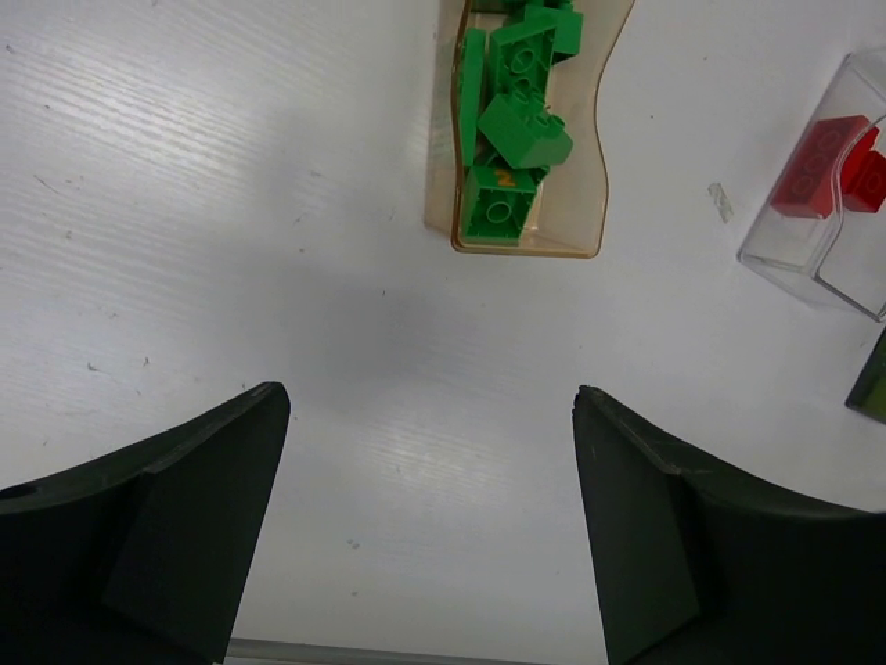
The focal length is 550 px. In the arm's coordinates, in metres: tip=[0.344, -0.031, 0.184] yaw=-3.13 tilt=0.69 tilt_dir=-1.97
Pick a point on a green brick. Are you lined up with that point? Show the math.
Green brick: pixel (530, 137)
Spot straight below the gripper: (338, 291)
Offset right in the picture ~ 0.086 m
Offset up in the picture ~ 0.079 m
Picture right, in the arm's axes = (cos(yaw), sin(yaw)) = (cos(-3.13), sin(-3.13)) = (-1.000, -0.012)
Picture up, in the arm's axes = (-sin(yaw), cos(yaw)) = (0.012, -1.000)
Move = offset right * picture right + offset up * picture up = 0.086 * (-1.000, -0.012) + 0.079 * (0.012, -1.000) = (-0.085, -0.080) m
Target = tip + move = (0.344, -0.031) + (-0.085, -0.080) = (0.259, -0.111) m
Length of the move = sqrt((-0.085)**2 + (-0.080)**2) = 0.117 m
Lined up (within 0.02 m)? 0.117 >= 0.02, so no
